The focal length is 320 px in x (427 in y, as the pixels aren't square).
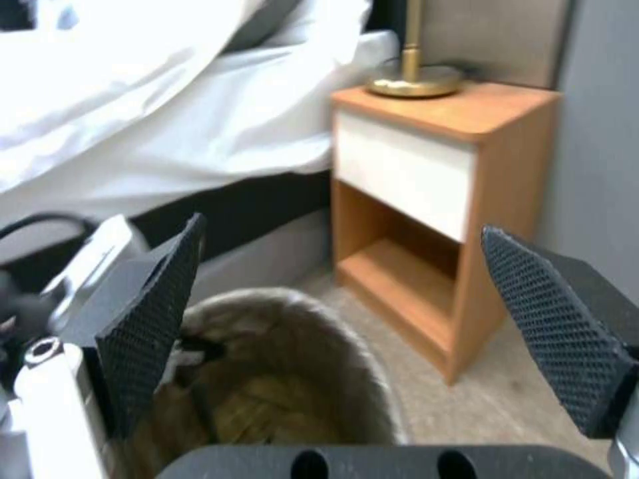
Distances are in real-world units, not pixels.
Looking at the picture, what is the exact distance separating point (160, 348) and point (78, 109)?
558mm

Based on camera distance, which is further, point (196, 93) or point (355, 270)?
point (355, 270)

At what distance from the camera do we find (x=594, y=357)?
0.073 m

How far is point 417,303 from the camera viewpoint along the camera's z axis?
806 mm

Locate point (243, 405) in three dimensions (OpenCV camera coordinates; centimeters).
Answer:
(-8.7, 13.9, 36.4)

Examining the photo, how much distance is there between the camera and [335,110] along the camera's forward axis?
0.761m

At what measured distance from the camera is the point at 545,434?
62.1cm

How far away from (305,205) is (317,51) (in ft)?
0.994

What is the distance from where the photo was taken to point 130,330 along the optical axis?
0.076 meters

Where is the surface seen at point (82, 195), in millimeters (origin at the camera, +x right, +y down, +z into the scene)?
(-408, -58, 551)

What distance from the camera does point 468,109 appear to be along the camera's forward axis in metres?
0.612

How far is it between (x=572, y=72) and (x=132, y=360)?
852 mm

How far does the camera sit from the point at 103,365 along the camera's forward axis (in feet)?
0.223

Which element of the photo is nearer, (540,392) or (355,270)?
(540,392)

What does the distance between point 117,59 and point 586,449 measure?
980 mm

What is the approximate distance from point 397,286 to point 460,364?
0.694ft

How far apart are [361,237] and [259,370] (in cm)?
66.0

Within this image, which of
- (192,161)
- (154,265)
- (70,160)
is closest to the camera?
(154,265)

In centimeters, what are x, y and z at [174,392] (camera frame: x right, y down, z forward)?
(-14.6, 11.4, 32.1)

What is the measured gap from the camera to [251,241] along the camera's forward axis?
826 millimetres

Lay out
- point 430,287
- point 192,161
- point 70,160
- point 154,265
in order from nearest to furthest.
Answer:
1. point 154,265
2. point 70,160
3. point 192,161
4. point 430,287

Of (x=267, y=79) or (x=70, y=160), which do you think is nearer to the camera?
(x=70, y=160)

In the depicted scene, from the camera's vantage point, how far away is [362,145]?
2.359 ft
